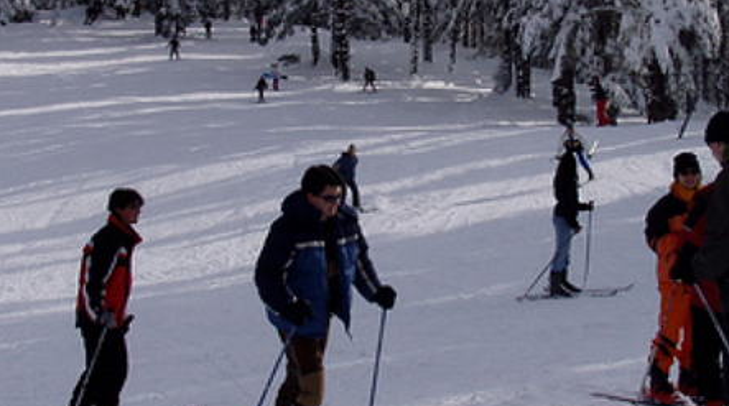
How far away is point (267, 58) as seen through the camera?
49.1 m

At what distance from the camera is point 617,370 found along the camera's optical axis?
27.0ft

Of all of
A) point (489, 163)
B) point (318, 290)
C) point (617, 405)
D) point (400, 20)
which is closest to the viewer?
point (318, 290)

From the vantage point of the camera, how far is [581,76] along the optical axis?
91.3ft

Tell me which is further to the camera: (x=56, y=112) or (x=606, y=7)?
(x=56, y=112)

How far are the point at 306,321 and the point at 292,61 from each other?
41851 millimetres

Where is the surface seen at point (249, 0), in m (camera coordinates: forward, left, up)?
(59.40, 6.93, 12.22)

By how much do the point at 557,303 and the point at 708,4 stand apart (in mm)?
16724

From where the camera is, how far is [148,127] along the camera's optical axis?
96.6ft

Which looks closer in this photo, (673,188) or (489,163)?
(673,188)

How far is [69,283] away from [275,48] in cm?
3870

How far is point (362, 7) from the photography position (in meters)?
40.0

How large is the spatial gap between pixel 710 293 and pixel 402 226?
36.5 feet

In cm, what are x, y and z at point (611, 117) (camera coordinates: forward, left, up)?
(2812, -720, 249)

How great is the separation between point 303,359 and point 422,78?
3967cm

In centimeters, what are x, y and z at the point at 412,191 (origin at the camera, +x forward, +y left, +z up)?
(1979, -98, 23)

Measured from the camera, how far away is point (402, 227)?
1697cm

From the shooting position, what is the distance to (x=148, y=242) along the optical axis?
56.4 feet

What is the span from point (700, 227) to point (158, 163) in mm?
19632

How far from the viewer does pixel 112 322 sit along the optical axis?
22.3ft

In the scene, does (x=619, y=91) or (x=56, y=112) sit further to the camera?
(x=56, y=112)

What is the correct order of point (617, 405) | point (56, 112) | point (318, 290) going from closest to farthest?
point (318, 290), point (617, 405), point (56, 112)

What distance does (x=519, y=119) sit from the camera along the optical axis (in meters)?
32.6
